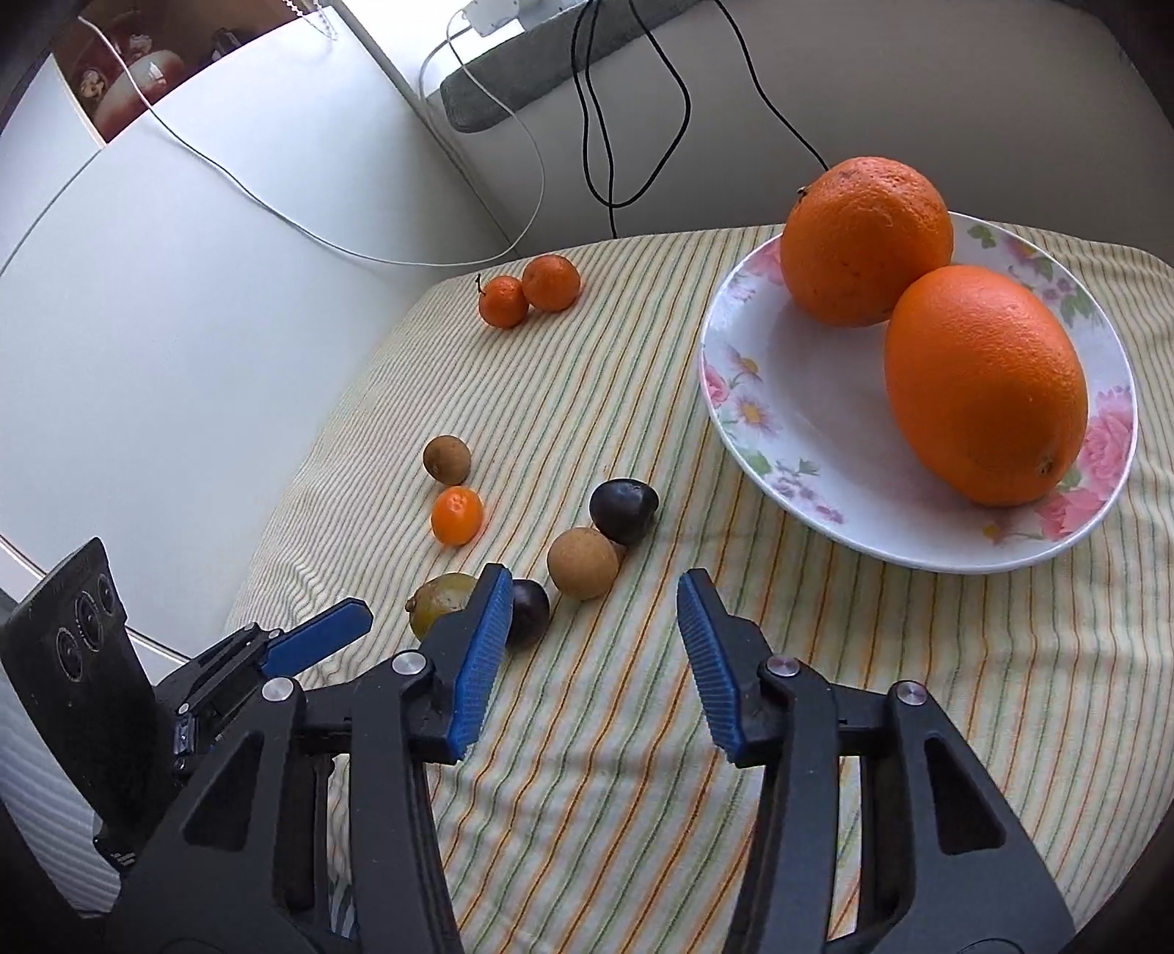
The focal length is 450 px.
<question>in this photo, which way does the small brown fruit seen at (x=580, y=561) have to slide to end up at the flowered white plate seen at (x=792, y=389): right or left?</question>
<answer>right</answer>
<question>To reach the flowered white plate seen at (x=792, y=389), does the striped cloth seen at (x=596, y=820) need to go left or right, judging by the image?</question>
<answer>right</answer>
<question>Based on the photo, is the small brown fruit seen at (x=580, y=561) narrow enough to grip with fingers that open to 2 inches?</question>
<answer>Yes</answer>
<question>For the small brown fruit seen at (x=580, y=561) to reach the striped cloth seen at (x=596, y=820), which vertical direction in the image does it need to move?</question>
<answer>down</answer>
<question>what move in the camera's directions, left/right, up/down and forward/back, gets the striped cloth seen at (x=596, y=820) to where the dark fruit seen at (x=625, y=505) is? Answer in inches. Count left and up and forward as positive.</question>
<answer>(-0.4, +3.8, +1.9)</answer>
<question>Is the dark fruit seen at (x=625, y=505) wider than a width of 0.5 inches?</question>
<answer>Yes</answer>
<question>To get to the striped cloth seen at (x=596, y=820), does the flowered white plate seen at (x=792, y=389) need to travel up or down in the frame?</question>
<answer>down</answer>
